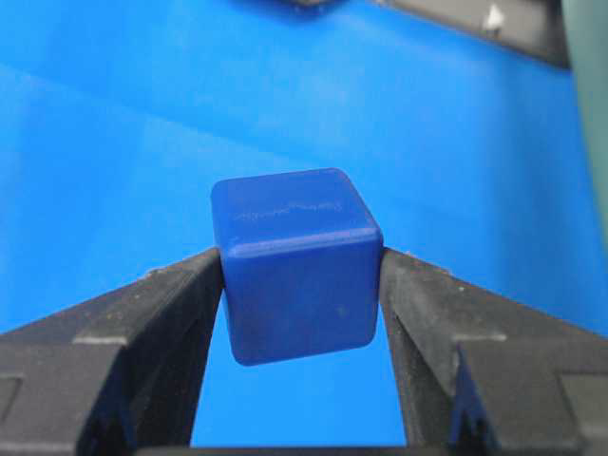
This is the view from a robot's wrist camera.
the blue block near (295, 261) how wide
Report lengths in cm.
3.6 cm
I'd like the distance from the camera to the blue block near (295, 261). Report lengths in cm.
13.8 cm
